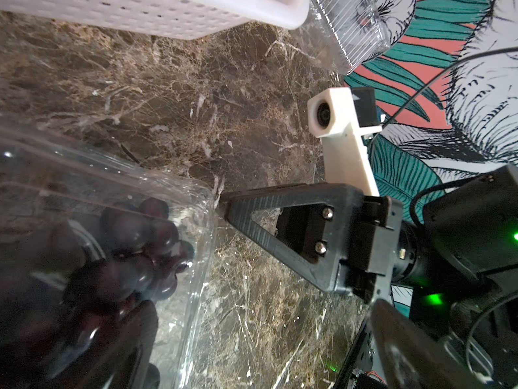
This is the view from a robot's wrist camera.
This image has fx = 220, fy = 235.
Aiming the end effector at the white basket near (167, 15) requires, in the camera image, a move up.
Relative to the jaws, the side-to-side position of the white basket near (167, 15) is 6.0 cm to the left.
